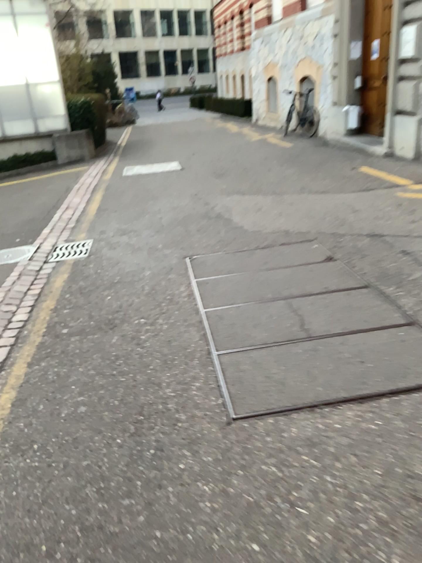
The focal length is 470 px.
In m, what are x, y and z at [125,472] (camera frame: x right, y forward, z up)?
(-0.33, 1.82, -0.76)

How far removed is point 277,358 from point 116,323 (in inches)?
44.7

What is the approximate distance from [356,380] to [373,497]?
714 millimetres

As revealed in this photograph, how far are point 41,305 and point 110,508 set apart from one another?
6.73 ft

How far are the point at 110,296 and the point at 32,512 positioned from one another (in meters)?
1.93

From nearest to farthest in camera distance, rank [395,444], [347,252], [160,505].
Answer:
[160,505]
[395,444]
[347,252]

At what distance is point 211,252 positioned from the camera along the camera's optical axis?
4.18 metres

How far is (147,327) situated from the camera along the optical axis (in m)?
2.97

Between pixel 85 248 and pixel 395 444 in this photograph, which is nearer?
pixel 395 444

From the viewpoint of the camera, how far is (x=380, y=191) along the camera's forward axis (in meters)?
4.98

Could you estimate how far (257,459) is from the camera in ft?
5.93

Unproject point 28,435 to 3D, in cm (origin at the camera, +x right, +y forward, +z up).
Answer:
(-80, 207, -70)

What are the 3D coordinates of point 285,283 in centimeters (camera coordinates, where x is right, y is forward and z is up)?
(55, 338, -6)

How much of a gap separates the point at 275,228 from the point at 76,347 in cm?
231

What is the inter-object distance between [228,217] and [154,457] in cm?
324

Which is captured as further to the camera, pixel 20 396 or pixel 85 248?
pixel 85 248

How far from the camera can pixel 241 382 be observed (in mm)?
2299

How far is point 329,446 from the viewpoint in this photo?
72.1 inches

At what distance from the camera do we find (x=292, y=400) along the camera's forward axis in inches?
83.7

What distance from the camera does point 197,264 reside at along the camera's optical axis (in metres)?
3.96

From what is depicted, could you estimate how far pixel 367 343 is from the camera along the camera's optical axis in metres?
2.53

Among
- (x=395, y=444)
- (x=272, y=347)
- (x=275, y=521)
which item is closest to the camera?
(x=275, y=521)
